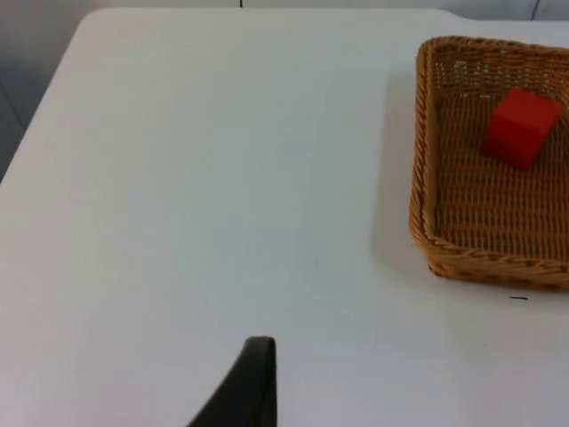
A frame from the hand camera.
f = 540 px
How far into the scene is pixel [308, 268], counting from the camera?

47.2 cm

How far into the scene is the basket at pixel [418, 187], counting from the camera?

44.4 cm

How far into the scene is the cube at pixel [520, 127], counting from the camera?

48.8 cm

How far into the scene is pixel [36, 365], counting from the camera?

41.8 cm

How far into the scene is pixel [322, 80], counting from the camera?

63.7 cm

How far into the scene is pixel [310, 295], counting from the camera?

45.5 cm

